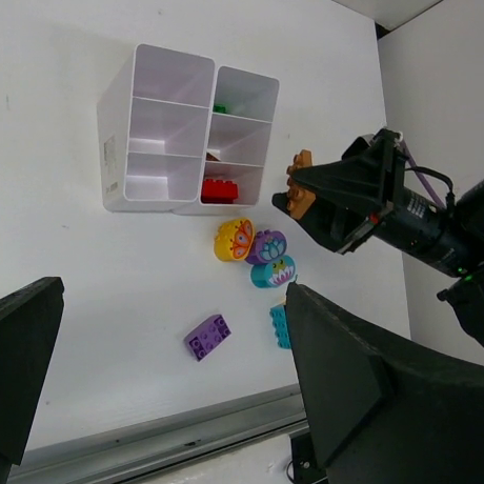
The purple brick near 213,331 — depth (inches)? About 21 inches from the camera.
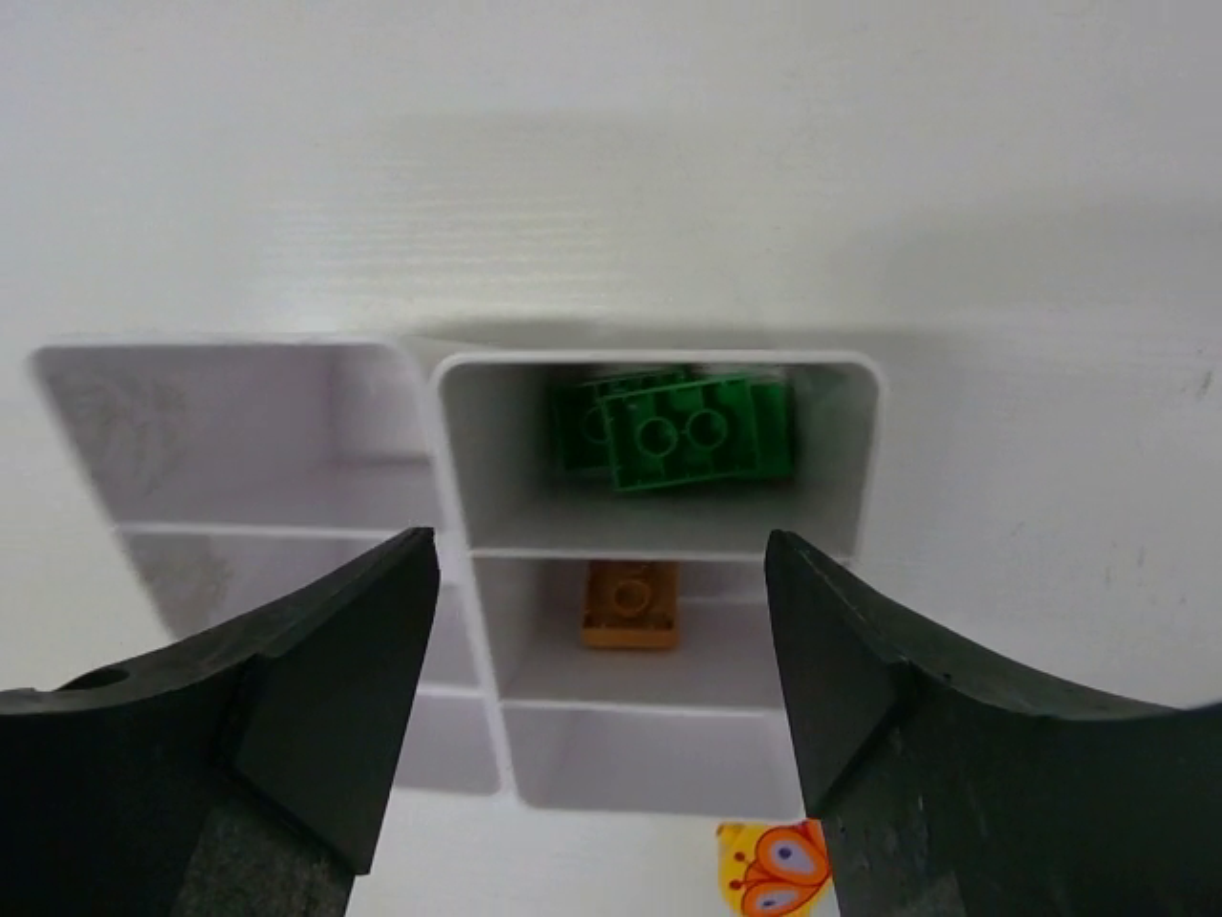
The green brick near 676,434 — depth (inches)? About 9 inches from the camera.
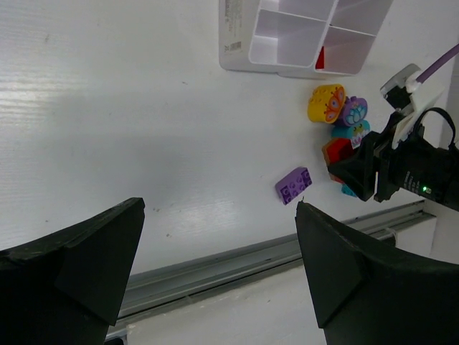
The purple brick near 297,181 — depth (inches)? About 17 inches from the camera.
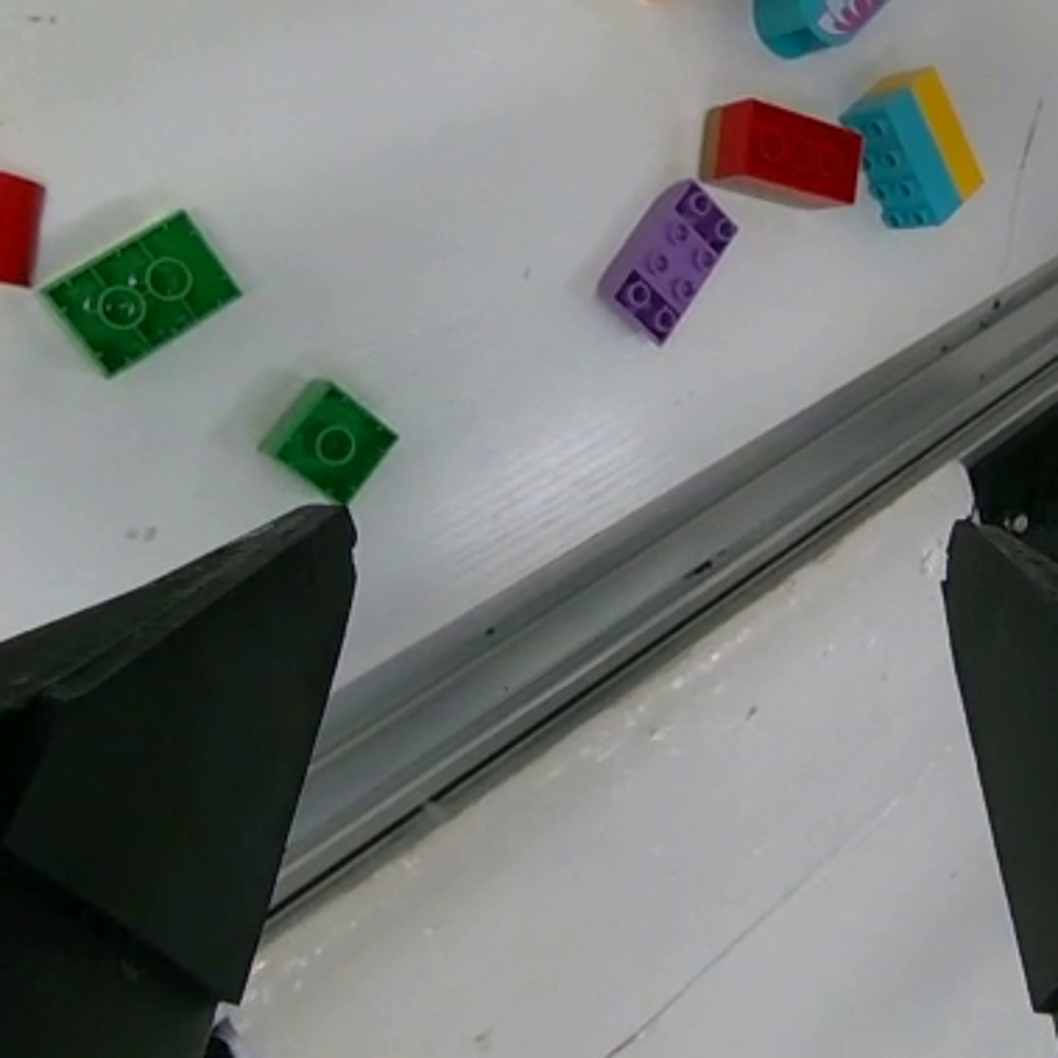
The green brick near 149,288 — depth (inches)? About 13 inches from the camera.
